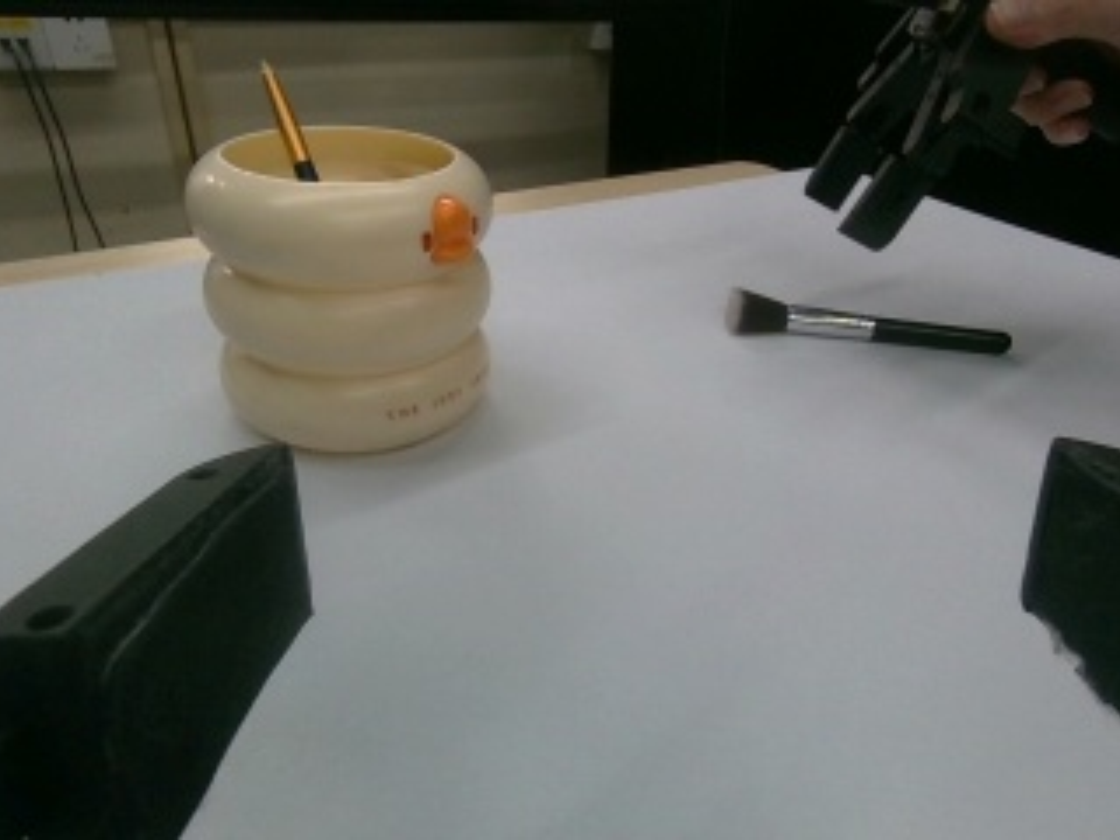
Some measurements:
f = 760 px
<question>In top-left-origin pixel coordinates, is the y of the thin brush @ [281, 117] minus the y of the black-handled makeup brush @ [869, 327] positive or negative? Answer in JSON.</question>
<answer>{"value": "negative"}</answer>
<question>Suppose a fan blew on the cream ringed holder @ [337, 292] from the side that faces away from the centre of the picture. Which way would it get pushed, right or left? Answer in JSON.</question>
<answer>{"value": "right"}</answer>
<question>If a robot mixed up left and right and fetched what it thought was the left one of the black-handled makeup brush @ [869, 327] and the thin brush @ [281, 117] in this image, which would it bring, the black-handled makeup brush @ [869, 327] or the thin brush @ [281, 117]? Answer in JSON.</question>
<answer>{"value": "the black-handled makeup brush"}</answer>
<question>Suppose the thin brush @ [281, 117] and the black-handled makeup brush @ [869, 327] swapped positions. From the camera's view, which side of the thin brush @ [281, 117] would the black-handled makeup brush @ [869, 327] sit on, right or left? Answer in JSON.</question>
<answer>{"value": "left"}</answer>
